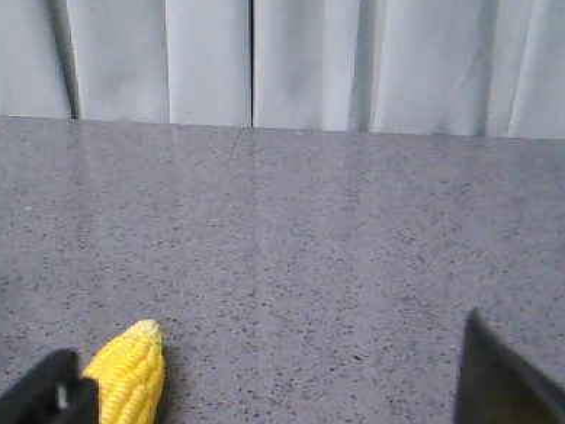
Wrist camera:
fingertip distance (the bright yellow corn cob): 273 mm.
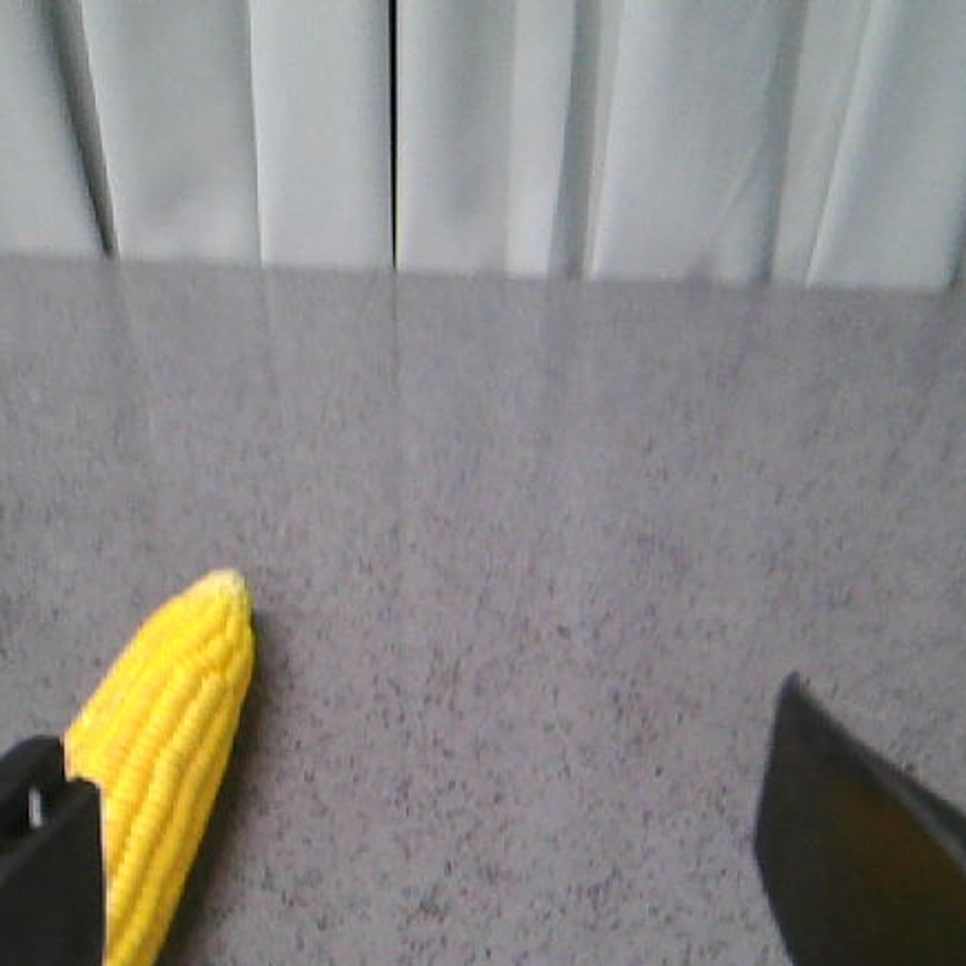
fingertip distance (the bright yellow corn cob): 221 mm.
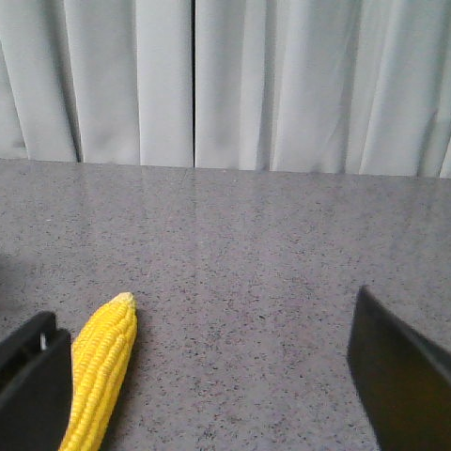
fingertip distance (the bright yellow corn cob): 253 mm.
